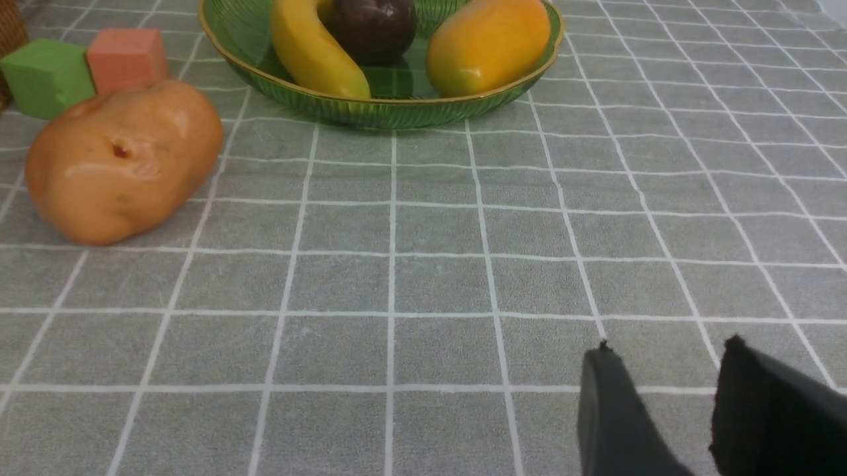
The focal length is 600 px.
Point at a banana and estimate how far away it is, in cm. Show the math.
Location: (315, 60)
Edges: (284, 66), (337, 42)
Size in the image = √((337 - 284)² + (66 - 42)²) = 58 px
Actual size ≈ 3.9 cm
Depth = focal length · actual size / size in the image = 600 · 3.9 / 58 = 40.3 cm
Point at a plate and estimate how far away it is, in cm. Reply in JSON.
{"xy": [404, 106], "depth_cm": 35.4}
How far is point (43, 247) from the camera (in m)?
0.290
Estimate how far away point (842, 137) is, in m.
0.420
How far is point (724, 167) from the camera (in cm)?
38.1
